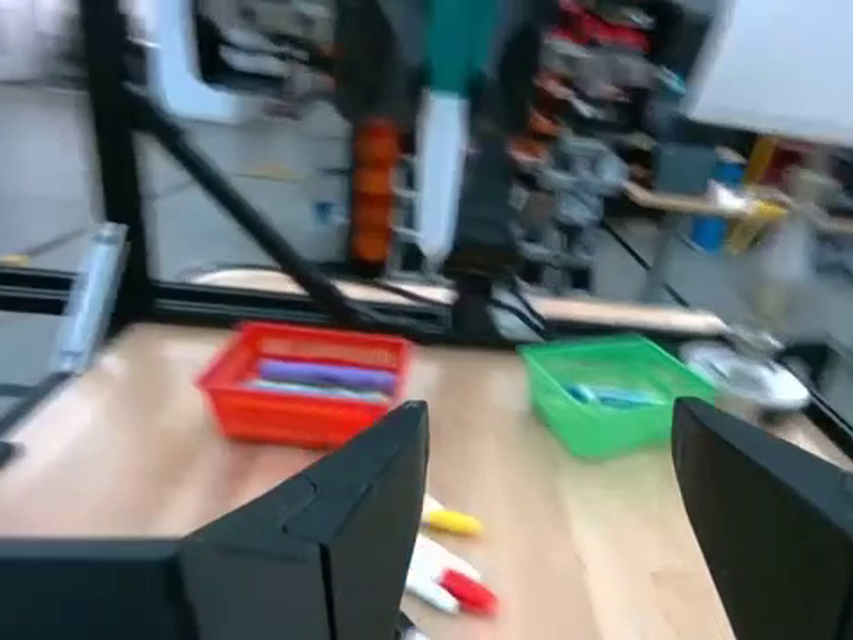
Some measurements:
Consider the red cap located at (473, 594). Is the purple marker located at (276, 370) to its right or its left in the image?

left

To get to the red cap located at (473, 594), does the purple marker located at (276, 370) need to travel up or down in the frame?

down

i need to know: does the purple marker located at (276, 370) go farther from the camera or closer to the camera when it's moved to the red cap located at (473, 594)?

closer

